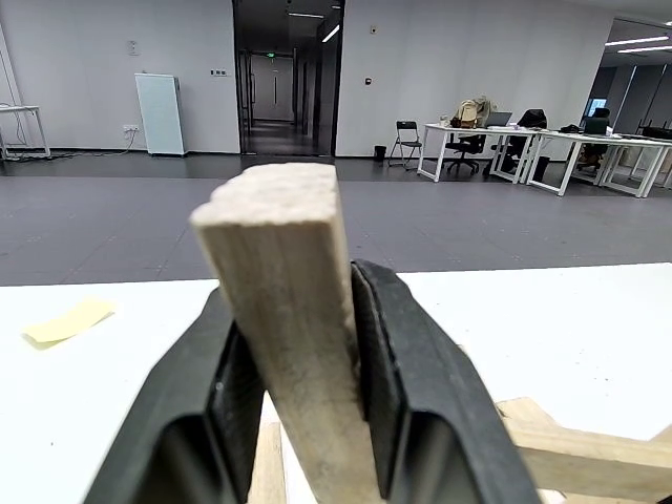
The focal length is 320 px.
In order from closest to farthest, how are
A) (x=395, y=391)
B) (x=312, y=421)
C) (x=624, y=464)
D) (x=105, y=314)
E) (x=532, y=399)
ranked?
(x=395, y=391) → (x=312, y=421) → (x=624, y=464) → (x=532, y=399) → (x=105, y=314)

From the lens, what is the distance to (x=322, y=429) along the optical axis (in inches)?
3.31

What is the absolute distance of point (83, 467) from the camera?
22.1 cm

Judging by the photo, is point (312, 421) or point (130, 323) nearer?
point (312, 421)

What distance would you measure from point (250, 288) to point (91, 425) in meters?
0.284

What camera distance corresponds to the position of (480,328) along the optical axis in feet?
1.271

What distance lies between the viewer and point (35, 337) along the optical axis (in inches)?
12.83

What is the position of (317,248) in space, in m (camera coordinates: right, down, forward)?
(-0.002, -0.003, 0.057)

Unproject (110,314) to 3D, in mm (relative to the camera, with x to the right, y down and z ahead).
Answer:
(-254, 59, 369)

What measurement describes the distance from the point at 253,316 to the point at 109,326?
373 mm

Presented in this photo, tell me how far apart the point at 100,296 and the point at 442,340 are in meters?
0.455

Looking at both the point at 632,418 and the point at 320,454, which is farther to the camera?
the point at 632,418

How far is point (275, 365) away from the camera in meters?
0.070

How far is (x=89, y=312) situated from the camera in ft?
1.211

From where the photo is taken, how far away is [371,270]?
0.077 meters

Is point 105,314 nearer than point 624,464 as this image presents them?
No

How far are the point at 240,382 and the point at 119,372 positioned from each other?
0.999ft

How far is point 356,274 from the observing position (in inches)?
3.01

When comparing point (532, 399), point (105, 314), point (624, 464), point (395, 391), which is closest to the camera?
point (395, 391)

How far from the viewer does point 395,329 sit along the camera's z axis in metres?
0.062

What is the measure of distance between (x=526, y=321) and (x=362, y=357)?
0.413 meters

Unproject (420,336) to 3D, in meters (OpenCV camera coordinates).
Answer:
(0.017, 0.014, 0.061)

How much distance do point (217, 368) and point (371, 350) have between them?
30 millimetres
